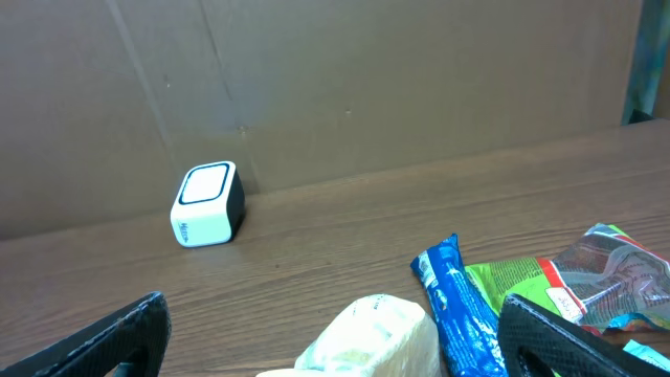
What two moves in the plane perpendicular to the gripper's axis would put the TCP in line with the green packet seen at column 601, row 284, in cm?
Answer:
Right 19 cm, down 9 cm.
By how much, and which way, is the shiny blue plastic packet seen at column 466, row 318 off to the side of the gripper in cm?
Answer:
Right 10 cm.
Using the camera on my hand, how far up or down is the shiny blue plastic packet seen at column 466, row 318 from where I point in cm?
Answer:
Down 13 cm.
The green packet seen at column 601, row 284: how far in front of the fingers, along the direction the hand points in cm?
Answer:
12 cm.
